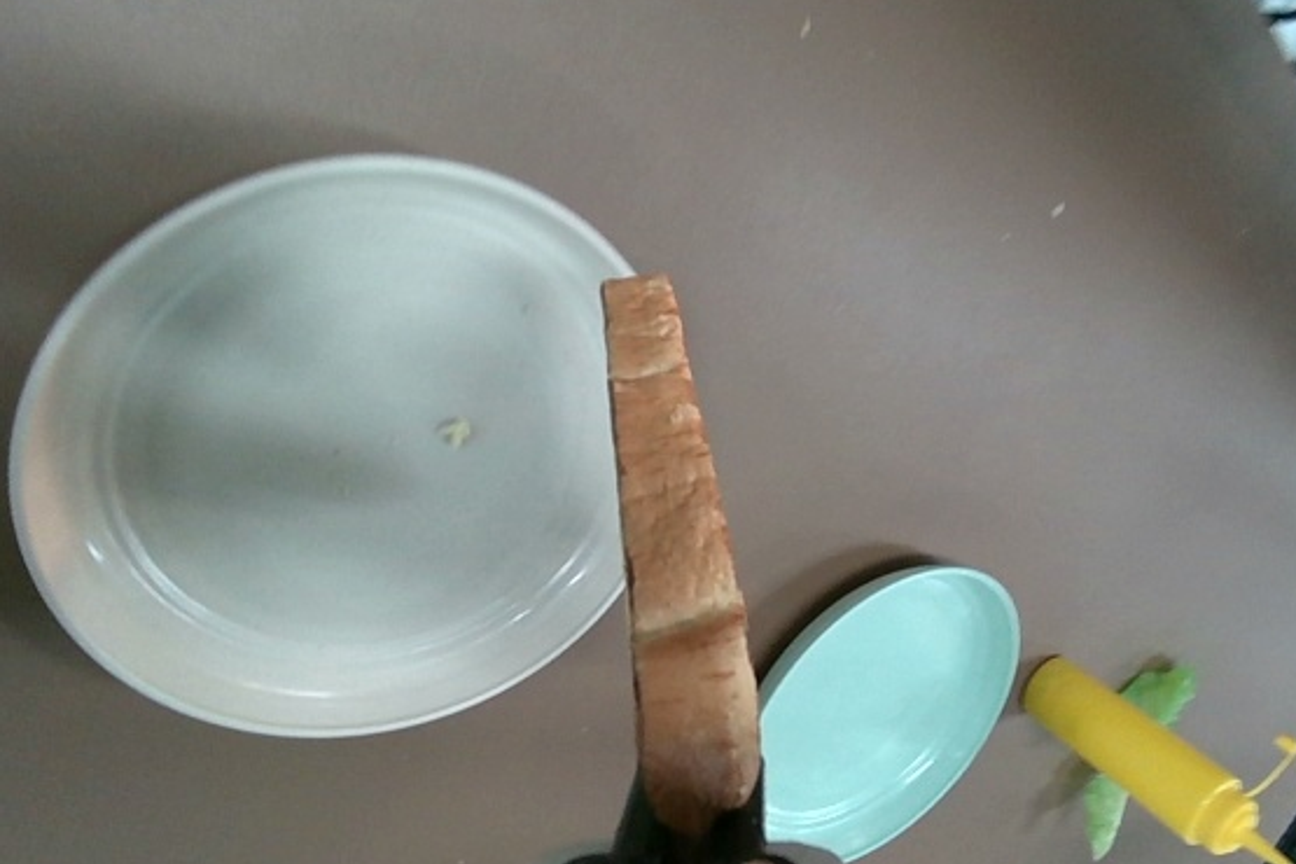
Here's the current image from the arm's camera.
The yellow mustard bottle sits 0.562 m from the camera.
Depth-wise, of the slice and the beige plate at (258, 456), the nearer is the slice.
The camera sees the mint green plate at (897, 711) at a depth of 0.542 m.
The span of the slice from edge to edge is 0.017 m.
